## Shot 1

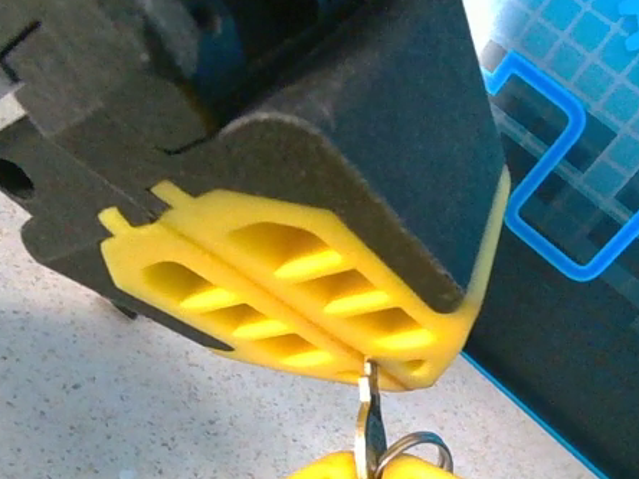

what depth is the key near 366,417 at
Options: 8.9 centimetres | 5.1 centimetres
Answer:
8.9 centimetres
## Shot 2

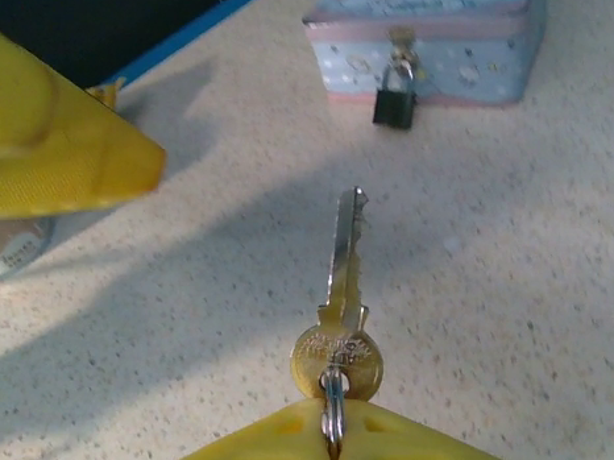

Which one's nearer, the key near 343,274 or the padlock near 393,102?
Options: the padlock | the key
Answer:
the key
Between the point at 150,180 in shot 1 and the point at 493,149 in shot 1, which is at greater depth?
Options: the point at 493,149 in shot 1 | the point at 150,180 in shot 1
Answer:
the point at 493,149 in shot 1
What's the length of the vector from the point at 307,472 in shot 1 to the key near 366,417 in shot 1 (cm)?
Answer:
1.3 centimetres.
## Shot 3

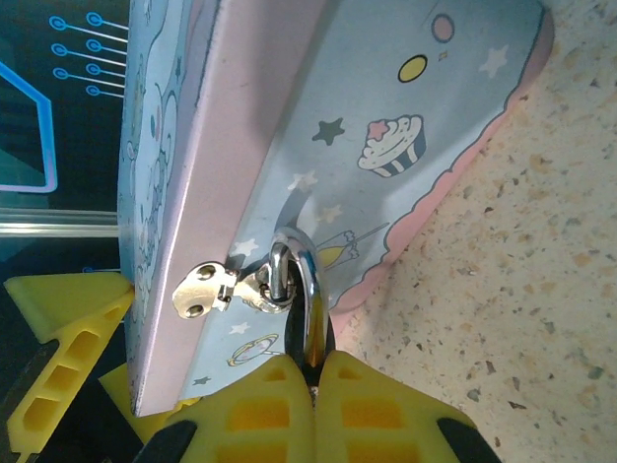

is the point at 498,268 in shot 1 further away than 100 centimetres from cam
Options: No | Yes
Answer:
No
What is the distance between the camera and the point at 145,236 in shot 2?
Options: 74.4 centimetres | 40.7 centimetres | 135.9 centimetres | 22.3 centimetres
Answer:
40.7 centimetres
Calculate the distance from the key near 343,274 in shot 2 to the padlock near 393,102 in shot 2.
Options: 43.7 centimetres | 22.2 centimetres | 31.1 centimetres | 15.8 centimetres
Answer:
31.1 centimetres
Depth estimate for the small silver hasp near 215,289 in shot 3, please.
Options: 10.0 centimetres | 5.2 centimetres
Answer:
10.0 centimetres
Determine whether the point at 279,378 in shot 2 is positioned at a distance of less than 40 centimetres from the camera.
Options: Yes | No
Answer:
Yes
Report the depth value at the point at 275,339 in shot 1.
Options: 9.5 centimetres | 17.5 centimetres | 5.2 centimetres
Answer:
9.5 centimetres
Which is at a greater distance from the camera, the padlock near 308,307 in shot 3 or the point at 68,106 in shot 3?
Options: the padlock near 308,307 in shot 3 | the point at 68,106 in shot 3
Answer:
the point at 68,106 in shot 3
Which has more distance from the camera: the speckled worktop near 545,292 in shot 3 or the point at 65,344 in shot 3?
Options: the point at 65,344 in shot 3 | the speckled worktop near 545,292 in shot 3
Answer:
the point at 65,344 in shot 3
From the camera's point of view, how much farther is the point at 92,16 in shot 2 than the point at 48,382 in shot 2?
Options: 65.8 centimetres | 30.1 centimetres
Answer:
30.1 centimetres
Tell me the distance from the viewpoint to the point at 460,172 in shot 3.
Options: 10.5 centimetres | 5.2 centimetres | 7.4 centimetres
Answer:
10.5 centimetres
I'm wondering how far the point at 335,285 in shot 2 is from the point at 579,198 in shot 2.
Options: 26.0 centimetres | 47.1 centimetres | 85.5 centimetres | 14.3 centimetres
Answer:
26.0 centimetres
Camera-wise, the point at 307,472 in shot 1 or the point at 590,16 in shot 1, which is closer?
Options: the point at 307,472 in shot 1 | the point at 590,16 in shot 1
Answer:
the point at 307,472 in shot 1
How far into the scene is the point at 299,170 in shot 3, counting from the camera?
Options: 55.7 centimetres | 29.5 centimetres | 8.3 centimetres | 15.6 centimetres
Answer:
8.3 centimetres
